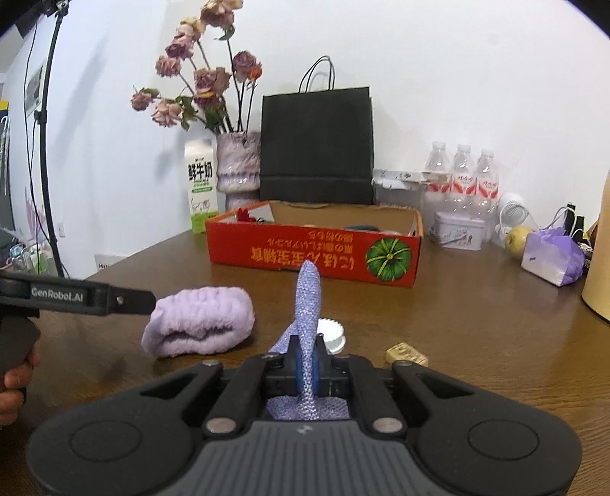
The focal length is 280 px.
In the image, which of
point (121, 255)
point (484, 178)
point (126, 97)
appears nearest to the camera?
point (484, 178)

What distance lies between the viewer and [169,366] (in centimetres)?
21.4

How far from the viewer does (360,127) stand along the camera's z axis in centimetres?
50.6

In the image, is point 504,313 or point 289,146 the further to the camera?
point 289,146

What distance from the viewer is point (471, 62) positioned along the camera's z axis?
45.2 centimetres

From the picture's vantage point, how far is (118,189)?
90.4 cm

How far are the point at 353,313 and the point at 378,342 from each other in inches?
2.22

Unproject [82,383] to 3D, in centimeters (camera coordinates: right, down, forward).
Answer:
(-19.9, 9.6, 18.0)

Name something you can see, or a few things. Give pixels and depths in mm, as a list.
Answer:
- purple woven pouch (310,301): 141 mm

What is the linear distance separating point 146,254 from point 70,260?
1217 millimetres

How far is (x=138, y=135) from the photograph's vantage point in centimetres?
79.2

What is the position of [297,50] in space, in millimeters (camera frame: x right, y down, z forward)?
(-22, -583, 568)

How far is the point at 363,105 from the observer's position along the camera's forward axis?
0.485 m

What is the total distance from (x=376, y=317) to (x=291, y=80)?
641 millimetres

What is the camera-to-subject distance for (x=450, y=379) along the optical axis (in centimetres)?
7.3

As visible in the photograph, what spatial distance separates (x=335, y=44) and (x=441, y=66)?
0.269 m

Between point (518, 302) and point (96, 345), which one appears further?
point (518, 302)

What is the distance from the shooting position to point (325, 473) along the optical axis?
0.042 meters
